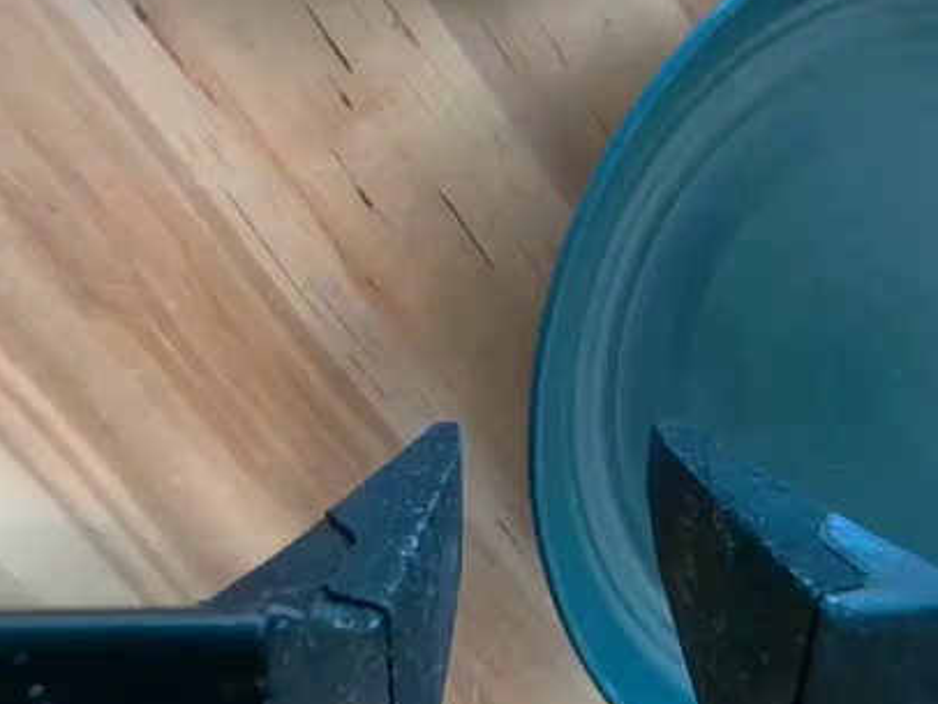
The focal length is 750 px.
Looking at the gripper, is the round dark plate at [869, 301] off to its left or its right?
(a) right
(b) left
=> (a) right
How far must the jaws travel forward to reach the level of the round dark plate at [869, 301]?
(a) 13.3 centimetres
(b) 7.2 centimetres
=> (b) 7.2 centimetres
